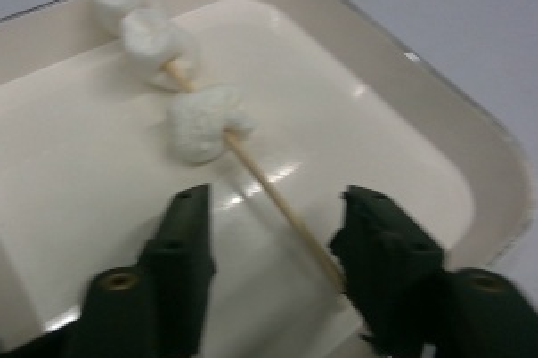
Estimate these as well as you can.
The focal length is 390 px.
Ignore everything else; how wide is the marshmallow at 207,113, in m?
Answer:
About 0.024 m.
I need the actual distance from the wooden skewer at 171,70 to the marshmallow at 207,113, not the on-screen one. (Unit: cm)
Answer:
About 2.4 cm.
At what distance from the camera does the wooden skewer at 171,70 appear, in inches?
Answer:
About 5.1 in.
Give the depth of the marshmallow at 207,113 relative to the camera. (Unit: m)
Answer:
About 0.120 m.
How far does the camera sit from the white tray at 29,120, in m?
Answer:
About 0.132 m.
